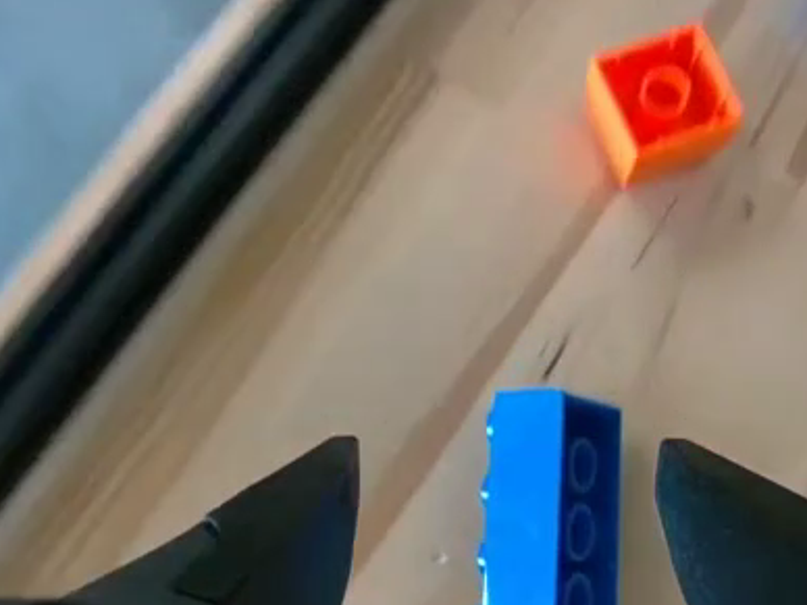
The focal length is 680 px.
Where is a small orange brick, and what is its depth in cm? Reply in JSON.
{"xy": [664, 100], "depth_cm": 18.4}
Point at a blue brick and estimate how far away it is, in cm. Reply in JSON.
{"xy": [550, 531], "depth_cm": 14.9}
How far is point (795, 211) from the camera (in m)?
0.20
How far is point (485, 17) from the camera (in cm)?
21.4
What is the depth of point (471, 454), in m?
0.19
